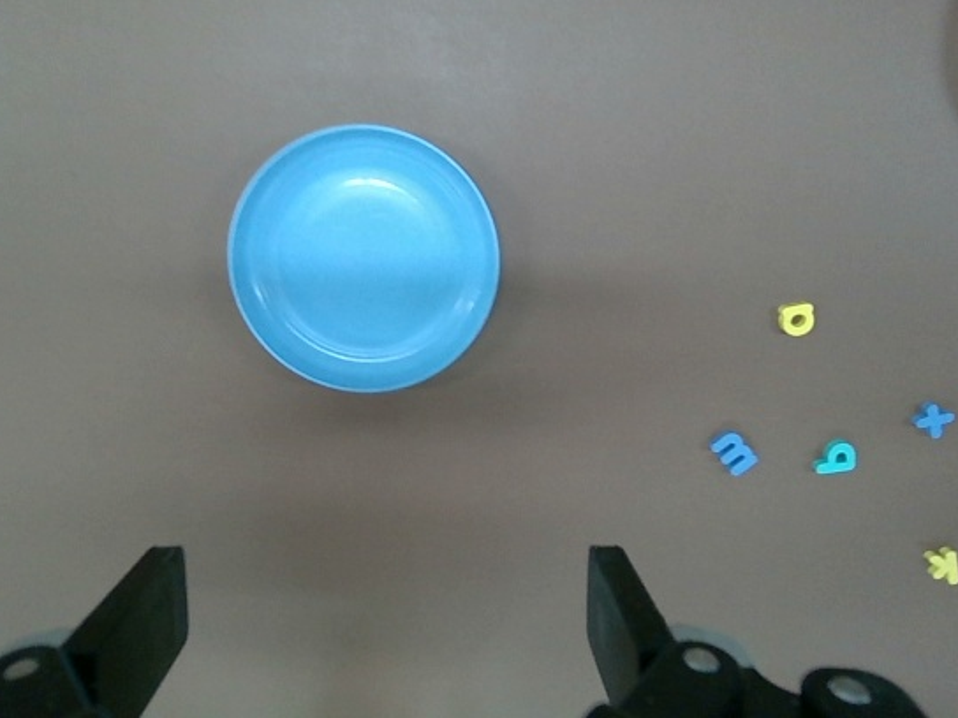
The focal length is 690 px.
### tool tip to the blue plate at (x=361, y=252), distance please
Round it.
36 centimetres.

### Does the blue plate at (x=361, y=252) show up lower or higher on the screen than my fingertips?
Higher.

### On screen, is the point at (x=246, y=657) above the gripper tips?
No.

